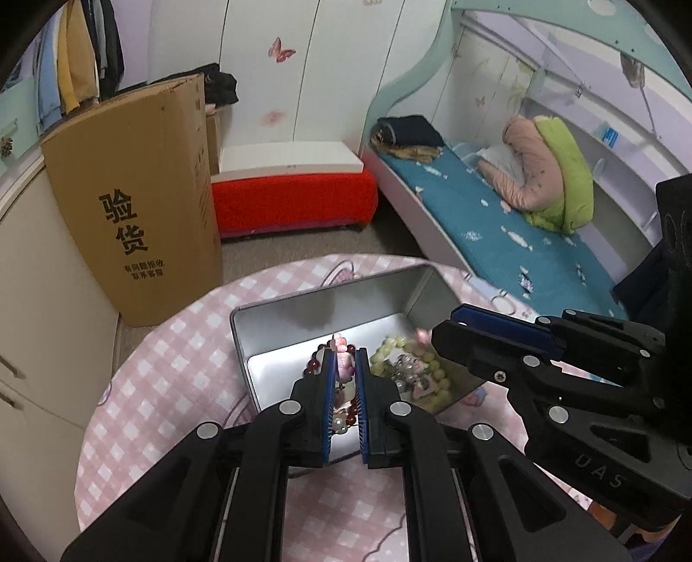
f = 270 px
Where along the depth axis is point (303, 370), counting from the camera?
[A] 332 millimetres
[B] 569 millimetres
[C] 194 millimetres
[C]
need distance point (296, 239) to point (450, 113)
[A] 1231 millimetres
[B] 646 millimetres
[A]
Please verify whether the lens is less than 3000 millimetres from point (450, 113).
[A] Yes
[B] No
[A]
